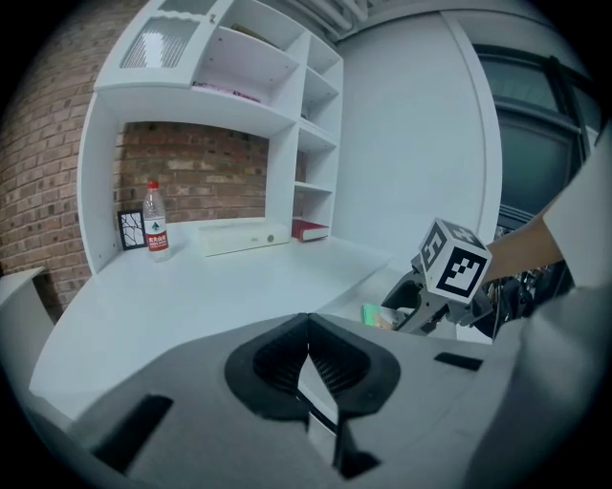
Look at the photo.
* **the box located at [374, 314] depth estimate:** 223mm
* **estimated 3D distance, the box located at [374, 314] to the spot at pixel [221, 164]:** 830mm
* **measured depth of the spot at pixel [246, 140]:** 639mm
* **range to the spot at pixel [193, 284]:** 262mm
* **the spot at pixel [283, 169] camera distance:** 582mm
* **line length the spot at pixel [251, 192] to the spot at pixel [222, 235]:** 422mm
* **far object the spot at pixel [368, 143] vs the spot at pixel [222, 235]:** The spot at pixel [368, 143]
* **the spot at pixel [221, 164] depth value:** 600mm
